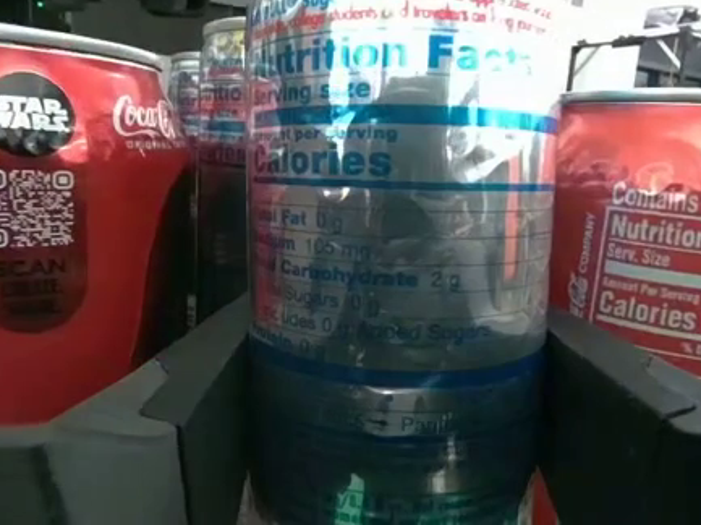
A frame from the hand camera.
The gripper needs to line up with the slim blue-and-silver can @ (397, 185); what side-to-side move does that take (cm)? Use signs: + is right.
-0.4
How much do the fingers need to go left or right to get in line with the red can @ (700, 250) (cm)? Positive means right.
+5.3
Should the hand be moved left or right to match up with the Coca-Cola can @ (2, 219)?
left
